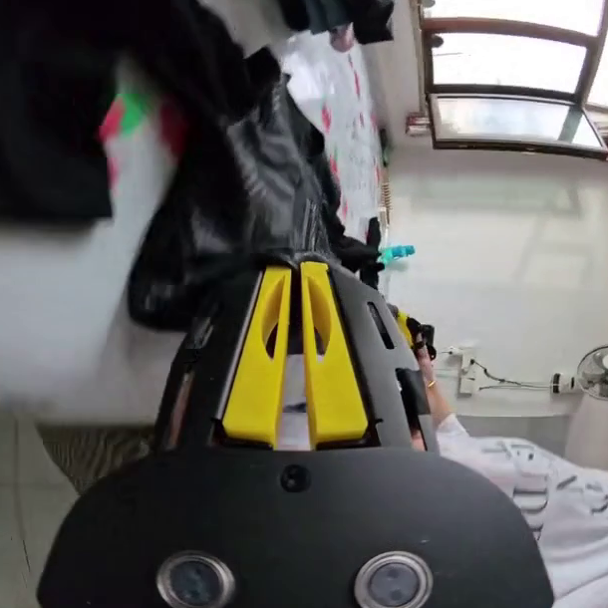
How far off is the spot at pixel column 191, row 490 from whoever took this picture? Answer: roughly 4.8 cm
Estimate depth: the spot at pixel column 409, row 48. Answer: roughly 118.1 cm
what's the real distance the spot at pixel column 460, row 358 to the spot at pixel column 489, row 262 Answer: roughly 64.9 cm
Am I right that the spot at pixel column 142, row 285 is closer to the camera than the spot at pixel column 511, row 225, or not? Write 1 for yes and 0 for no. Answer: 1
